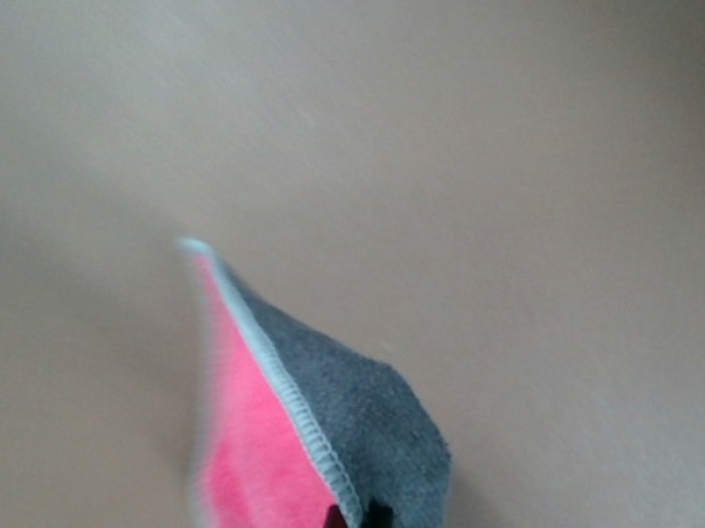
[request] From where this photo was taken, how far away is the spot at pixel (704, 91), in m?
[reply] 0.269 m
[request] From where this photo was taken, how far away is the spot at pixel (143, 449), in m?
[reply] 0.257 m
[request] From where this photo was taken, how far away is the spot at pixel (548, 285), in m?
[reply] 0.265 m
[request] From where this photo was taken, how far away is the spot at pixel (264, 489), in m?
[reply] 0.222 m
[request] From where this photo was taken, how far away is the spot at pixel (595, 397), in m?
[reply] 0.264 m
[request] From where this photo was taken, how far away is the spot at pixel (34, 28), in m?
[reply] 0.261 m
